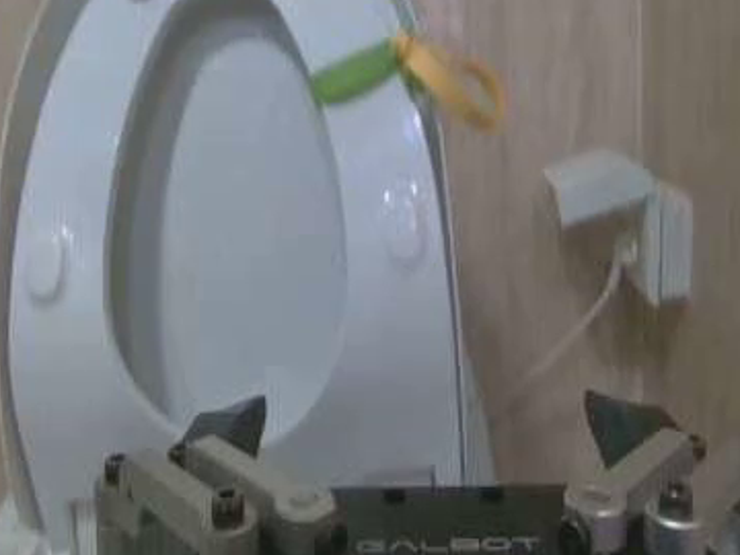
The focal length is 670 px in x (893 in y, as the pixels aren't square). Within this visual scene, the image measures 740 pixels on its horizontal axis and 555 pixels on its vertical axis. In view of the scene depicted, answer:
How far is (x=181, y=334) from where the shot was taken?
62.8 centimetres

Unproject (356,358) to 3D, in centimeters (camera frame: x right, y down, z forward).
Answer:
(-1.1, 4.8, 55.1)

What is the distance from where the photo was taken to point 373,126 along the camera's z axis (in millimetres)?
552

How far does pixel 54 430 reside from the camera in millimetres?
575

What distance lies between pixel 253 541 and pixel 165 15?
0.50 metres

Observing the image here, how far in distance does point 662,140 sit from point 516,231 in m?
0.21

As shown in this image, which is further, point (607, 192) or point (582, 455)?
point (582, 455)

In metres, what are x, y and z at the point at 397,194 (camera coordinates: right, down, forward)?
(0.022, -0.052, 0.546)

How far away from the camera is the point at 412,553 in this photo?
14.3 centimetres

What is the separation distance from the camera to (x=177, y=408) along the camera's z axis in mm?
629

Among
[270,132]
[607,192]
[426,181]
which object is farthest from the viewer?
[607,192]

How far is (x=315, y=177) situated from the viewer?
2.008ft

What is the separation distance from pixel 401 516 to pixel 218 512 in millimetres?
40

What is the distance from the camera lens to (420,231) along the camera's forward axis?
21.33 inches

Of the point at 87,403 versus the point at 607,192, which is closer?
the point at 87,403

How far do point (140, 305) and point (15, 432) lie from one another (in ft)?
0.41

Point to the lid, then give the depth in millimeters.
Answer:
(233, 241), 622 millimeters

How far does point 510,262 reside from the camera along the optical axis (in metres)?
0.93
